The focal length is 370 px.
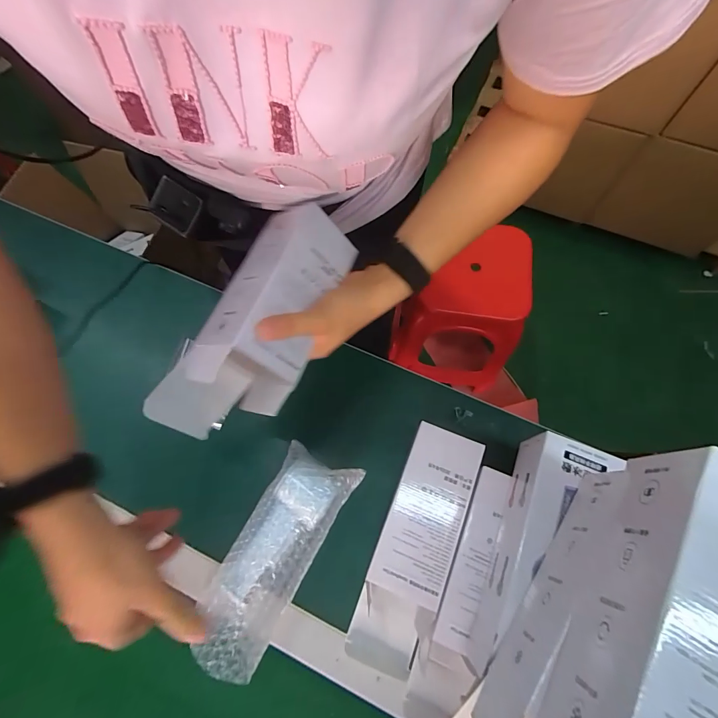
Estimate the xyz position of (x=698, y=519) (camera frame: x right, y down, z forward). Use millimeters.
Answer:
(159, 75, 171)

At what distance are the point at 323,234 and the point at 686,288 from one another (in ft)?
5.50

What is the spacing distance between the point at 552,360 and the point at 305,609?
1.13m

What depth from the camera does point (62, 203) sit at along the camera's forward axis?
1.01 metres

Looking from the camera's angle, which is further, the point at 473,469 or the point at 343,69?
the point at 473,469

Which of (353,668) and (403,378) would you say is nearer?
(353,668)

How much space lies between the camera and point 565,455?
1.049 ft

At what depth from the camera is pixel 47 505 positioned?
25.4cm

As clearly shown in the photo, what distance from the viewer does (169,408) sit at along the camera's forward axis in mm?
352

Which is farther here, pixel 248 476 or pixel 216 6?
pixel 248 476

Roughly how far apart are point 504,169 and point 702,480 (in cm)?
26.8

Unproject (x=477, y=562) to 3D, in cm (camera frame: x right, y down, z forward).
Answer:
(11.2, 19.3, 35.4)

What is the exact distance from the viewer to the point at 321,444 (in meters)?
0.49

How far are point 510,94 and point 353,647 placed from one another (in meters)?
0.54

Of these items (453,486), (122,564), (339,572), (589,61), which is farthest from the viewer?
(339,572)

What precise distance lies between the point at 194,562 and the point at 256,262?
328 millimetres

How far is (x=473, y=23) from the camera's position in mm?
171

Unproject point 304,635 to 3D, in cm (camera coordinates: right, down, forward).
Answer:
(-5.6, 28.6, 39.4)

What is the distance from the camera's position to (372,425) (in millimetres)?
498

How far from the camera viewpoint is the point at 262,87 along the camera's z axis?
19.0 centimetres

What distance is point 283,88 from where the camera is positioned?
187 mm

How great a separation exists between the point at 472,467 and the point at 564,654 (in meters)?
0.19

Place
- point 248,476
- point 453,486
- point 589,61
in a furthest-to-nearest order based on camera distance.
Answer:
point 248,476 > point 453,486 > point 589,61
